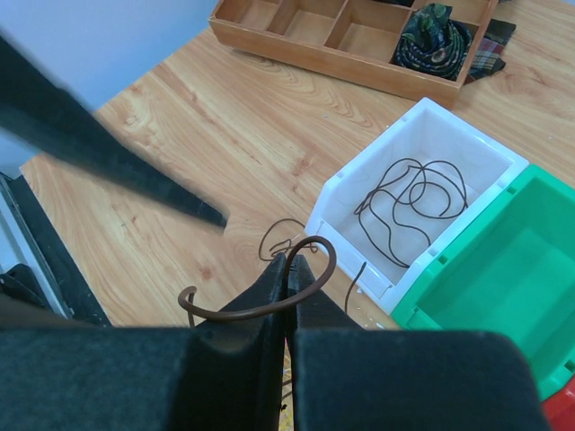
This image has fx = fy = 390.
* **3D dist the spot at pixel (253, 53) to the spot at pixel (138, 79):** 196 mm
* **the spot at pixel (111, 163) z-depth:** 99 mm
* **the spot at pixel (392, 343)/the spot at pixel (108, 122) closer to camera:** the spot at pixel (392, 343)
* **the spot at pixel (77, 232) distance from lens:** 509 mm
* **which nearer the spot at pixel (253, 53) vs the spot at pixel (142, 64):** the spot at pixel (253, 53)
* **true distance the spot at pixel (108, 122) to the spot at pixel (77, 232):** 179 mm
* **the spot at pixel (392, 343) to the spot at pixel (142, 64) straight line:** 706 mm
